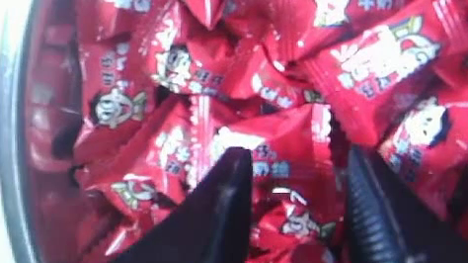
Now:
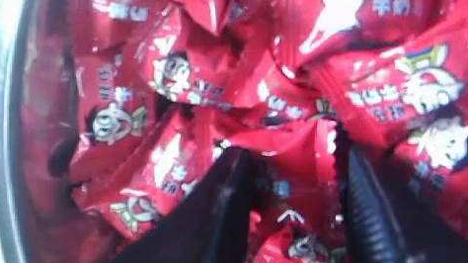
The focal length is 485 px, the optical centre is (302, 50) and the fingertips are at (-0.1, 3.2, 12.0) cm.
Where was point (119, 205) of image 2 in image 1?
[120, 184]
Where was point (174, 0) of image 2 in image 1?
out of view
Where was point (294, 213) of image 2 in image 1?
[289, 190]
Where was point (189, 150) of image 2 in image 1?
[191, 134]
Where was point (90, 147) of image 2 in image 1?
[93, 130]
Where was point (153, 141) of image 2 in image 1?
[156, 127]
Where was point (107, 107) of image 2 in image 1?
[109, 92]
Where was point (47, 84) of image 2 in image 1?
[52, 71]
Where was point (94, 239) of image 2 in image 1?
[93, 216]
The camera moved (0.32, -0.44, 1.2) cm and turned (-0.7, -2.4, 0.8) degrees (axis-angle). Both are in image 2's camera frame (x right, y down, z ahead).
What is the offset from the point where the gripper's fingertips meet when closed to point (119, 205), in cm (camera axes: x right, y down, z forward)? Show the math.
Same point in image 1: (120, 184)
Lens distortion: small
With the camera's turn undone = (120, 184) rotated by (0.7, 2.4, -0.8) degrees = (145, 178)
Shift in y = 178 - 205 = -27 px
Pixels from centre = 178 - 50 = 128 px
Depth = (focal length * move down - pixels from centre * move ahead) / shift = (485 * (-0.44) - 128 * 1.2) / (-27) = (-213.4 - 153.6) / (-27) = -367 / (-27) = 13.6 cm
Right of the camera = (x - centre x) * depth / focal length = (119 - 302) * 13.6 / 485 = -5.1 cm
Down from the camera = (y - centre y) * depth / focal length = (205 - 50) * 13.6 / 485 = 4.3 cm
From the fingertips = (right, down, depth) - fingertips = (-5.1, 4.3, 13.6) - (-0.1, 3.2, 12.0) = (-5.0, 1.1, 1.6) cm
Between the fingers? maybe
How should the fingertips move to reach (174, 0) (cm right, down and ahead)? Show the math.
Same point in image 1: out of view, so can't triangulate
Estimated depth: about 12.3 cm
Right of the camera = (x - centre x) * depth / focal length = (174 - 302) * 12.3 / 485 = -3.2 cm
Down from the camera = (y - centre y) * depth / focal length = (0 - 50) * 12.3 / 485 = -1.3 cm
From the fingertips = (right, down, depth) - fingertips = (-3.2, -1.3, 12.3) - (-0.1, 3.2, 12.0) = (-3.1, -4.5, 0.3) cm
Between the fingers? no
